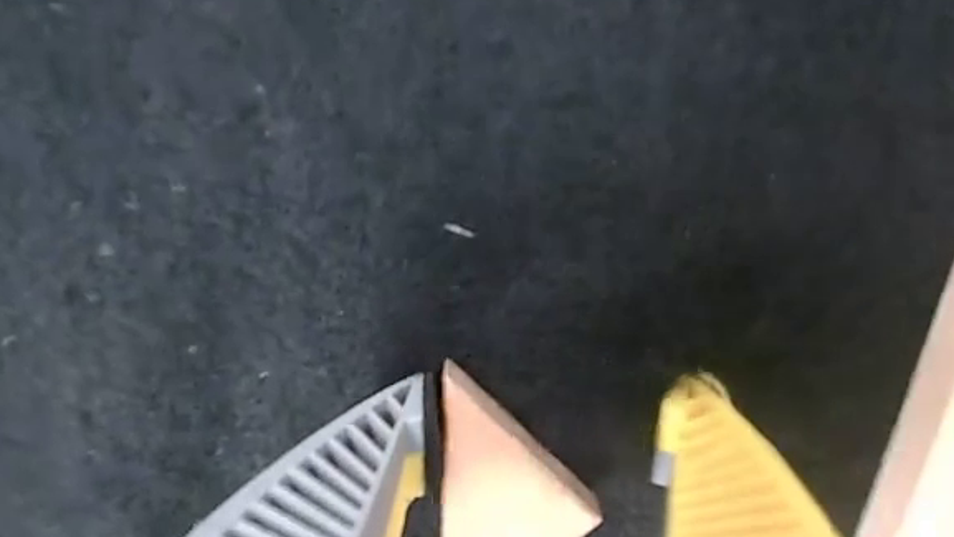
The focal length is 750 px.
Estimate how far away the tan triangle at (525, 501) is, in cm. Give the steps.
True size ≈ 2.4 cm
Opposite edges: (440, 501), (597, 501)
Size in the image = 597 - 440 = 157 px
Distance = focal length * true size / size in the image = 750 * 2.4 / 157 = 11.5 cm
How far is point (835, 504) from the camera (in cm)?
11.8
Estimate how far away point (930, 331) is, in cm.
10.8
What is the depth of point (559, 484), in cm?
11.3
